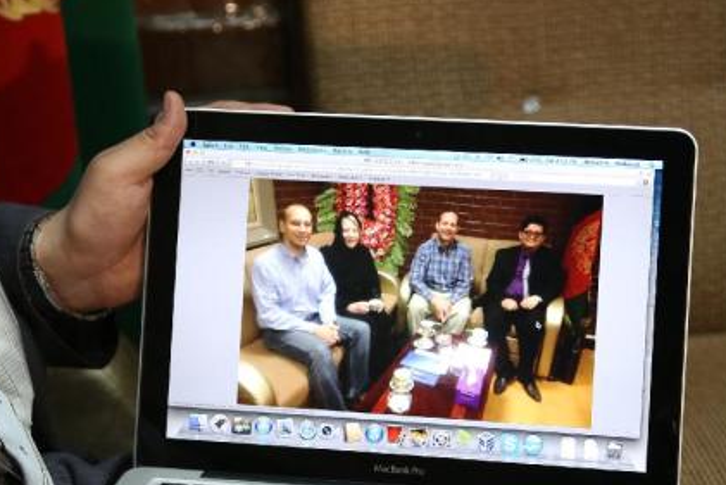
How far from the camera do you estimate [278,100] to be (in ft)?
5.88

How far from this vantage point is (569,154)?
103 centimetres

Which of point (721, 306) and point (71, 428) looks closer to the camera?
point (71, 428)

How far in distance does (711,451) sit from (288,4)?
2.20 ft

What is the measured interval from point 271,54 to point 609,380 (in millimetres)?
835

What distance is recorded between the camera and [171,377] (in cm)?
106

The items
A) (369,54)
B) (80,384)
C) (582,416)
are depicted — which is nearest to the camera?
(582,416)

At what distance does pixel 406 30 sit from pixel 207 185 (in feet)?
1.81

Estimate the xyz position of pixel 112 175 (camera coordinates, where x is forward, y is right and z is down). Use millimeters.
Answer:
(1065, -159, -43)

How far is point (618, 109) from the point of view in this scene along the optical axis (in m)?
1.59

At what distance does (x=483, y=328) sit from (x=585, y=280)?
68 mm

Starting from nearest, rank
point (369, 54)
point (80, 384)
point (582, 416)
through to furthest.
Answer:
point (582, 416) < point (80, 384) < point (369, 54)

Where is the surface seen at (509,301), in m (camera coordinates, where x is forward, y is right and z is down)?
(1.03, 0.09, 0.04)

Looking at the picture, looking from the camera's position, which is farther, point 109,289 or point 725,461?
point 725,461

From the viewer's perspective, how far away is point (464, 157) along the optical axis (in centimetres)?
104

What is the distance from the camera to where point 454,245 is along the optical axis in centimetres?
104

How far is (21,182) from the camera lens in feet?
4.82

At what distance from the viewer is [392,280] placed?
3.41 feet

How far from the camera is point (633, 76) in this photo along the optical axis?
5.22 feet

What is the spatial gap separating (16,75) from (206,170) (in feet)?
1.43

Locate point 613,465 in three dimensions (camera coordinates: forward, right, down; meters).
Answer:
(1.02, 0.15, 0.13)

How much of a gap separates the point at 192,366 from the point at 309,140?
16 cm

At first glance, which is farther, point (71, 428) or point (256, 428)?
point (71, 428)
